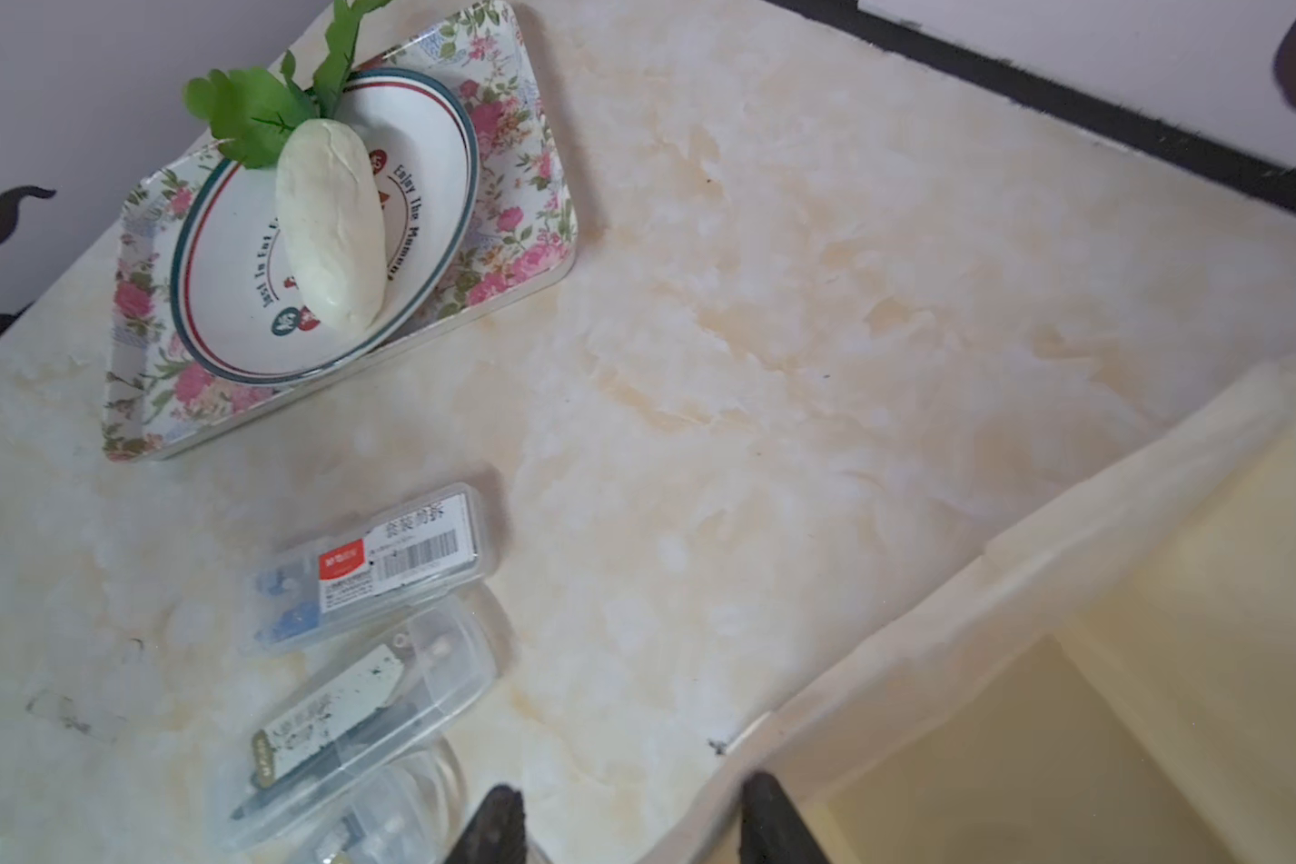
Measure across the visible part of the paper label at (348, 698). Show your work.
Real size ≈ 7.3 cm
Endpoints: (254, 765), (402, 660)
Size in pixels = √((402 - 254)² + (765 - 660)²) = 181 px
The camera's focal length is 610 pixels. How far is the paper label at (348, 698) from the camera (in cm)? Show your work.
Depth = focal length · real size / size in pixels = 610 · 7.3 / 181 = 24.6 cm
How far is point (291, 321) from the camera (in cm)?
34.6
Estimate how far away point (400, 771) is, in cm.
25.1
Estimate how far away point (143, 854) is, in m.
0.28
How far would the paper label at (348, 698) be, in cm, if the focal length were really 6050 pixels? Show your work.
Depth = focal length · real size / size in pixels = 6050 · 7.3 / 181 = 244.0 cm
